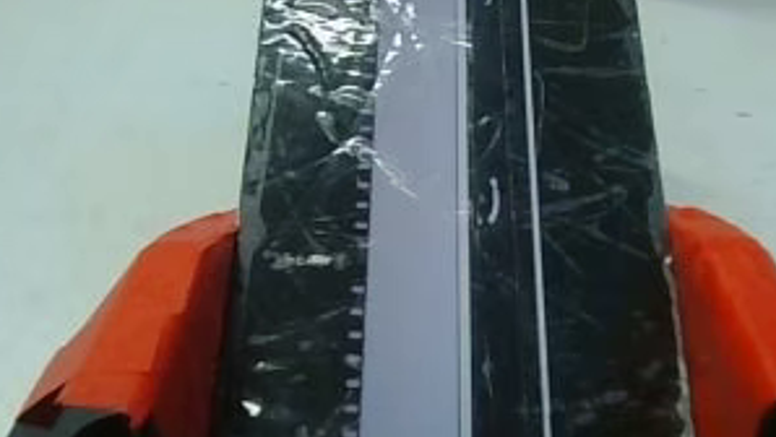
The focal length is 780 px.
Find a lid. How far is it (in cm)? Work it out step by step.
Position in the image: (454, 170)
Edge pixels: (243, 206), (665, 206)
Size in pixels = 665 − 243 = 422 px
Physical size ≈ 6.2 cm
Depth = focal length × physical size ÷ size in pixels = 780 × 6.2 ÷ 422 = 11.5 cm
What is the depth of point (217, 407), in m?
0.100
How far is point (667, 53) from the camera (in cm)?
22.2
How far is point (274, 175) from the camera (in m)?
0.116
